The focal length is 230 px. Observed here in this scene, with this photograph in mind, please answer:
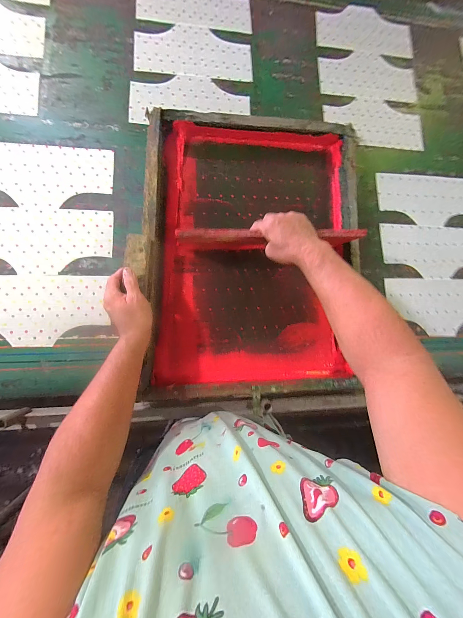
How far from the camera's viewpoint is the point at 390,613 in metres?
0.139

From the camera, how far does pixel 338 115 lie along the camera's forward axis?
66.0cm

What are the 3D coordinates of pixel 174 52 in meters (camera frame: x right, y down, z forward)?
(-0.154, -0.696, 0.619)

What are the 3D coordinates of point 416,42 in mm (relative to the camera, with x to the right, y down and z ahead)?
(596, -861, 735)

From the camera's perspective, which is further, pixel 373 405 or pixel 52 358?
pixel 52 358

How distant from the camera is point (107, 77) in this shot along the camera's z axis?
1.911 ft

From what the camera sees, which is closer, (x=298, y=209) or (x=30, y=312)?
(x=30, y=312)

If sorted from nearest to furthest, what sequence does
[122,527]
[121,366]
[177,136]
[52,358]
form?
[122,527] → [121,366] → [52,358] → [177,136]

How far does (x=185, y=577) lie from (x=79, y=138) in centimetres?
80.3

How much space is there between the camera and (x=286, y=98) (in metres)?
0.643

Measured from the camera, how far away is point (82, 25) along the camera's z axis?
59.1cm

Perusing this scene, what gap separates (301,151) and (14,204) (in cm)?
72.0

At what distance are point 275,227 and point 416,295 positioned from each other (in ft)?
1.549

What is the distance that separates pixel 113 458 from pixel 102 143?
68.1 centimetres

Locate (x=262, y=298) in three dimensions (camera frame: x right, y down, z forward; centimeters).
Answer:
(7.5, -2.7, 55.8)

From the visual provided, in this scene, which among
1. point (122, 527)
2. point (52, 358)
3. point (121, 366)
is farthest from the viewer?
point (52, 358)

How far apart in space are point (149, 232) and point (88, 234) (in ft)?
0.514

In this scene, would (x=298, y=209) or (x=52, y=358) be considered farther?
(x=298, y=209)

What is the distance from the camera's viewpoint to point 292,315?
0.559 metres

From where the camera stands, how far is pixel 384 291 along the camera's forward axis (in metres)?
0.609

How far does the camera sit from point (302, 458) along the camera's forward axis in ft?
0.903

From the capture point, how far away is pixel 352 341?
1.107 feet

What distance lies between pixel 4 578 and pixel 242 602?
0.222 metres
